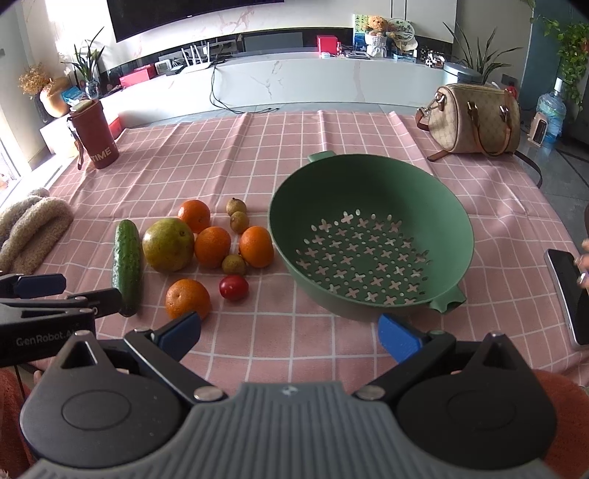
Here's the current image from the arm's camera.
So how much further back is point <97, 142> than point <283, 228>, then?
=> About 19.5 centimetres.
How much further from the lens than point <211, 402> is point <140, 182>?
=> About 39.2 centimetres.
From point <97, 142>, how far is point <196, 174>?
=> About 28.8 centimetres.
How far away does point <183, 193> sit from the point where this was shot?
=> About 40.6 centimetres.
